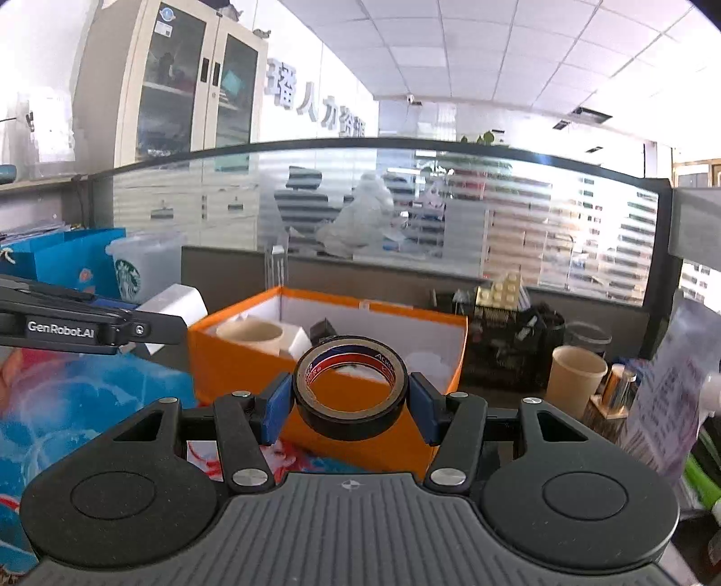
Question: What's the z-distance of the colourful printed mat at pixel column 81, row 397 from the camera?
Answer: About 34.0 centimetres.

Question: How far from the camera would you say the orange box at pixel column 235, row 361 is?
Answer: About 32.5 centimetres.

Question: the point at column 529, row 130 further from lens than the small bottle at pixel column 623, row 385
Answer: Yep.

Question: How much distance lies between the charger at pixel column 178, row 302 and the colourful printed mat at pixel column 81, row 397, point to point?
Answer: About 32.3 centimetres.

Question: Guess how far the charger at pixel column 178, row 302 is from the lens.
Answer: About 19.8 centimetres.

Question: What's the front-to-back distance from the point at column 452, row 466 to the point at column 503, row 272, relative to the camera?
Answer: About 45.0 centimetres.

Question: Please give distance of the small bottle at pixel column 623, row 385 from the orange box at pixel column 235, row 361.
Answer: About 38.4 centimetres.

